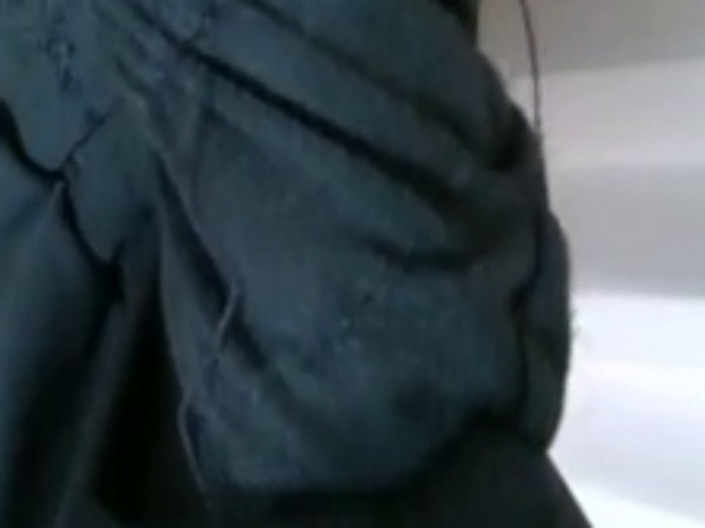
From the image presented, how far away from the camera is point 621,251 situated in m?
0.889

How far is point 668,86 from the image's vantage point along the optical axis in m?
0.746

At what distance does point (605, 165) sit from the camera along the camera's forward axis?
0.847 meters

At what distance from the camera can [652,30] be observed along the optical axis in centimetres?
72.8
